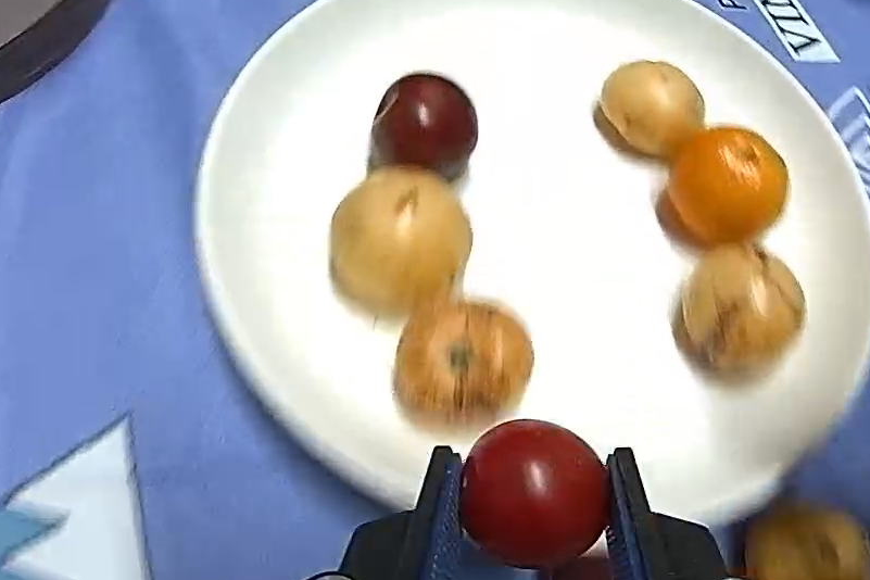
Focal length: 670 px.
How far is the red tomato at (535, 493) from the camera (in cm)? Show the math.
Actual size ≈ 2.6 cm
Edges: (531, 569), (539, 421)
Apparent size = sqrt((539 - 531)^2 + (569 - 421)^2) = 148 px
Distance = focal length * actual size / apparent size = 670 * 2.6 / 148 = 11.8 cm
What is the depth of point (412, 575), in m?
0.09
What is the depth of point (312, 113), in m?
0.25
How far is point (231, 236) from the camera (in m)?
0.20
